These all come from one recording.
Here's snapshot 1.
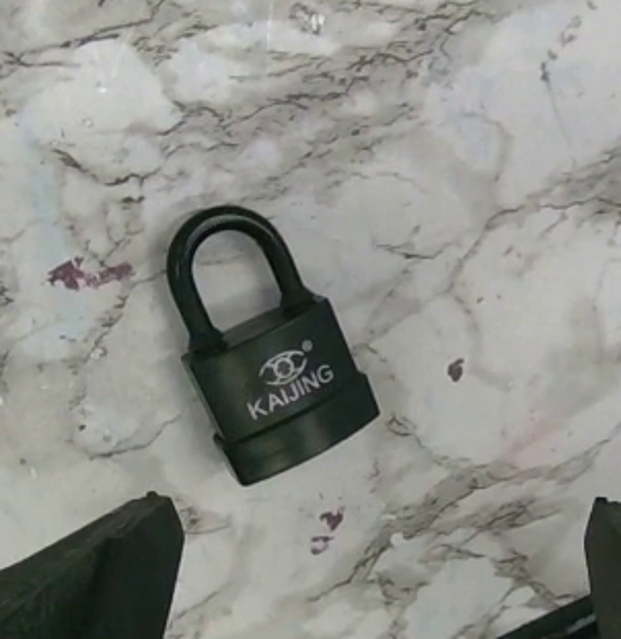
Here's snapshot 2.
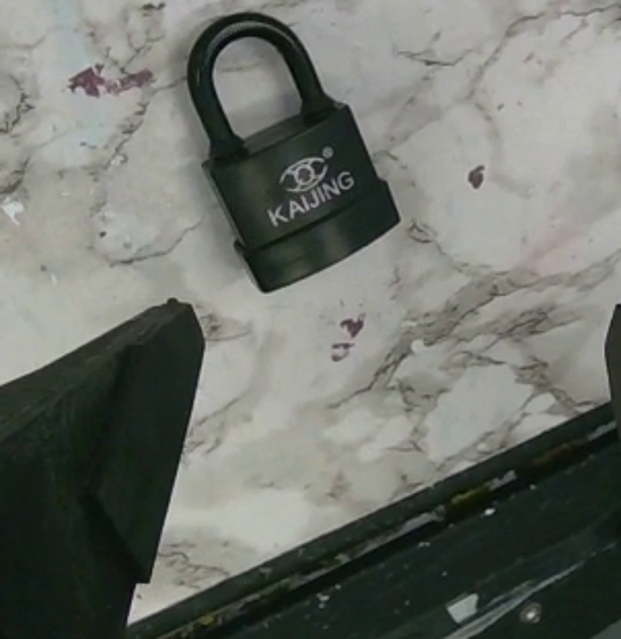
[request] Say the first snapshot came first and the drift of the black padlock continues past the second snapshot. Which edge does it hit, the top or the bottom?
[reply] the top
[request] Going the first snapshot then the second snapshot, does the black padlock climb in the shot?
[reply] yes
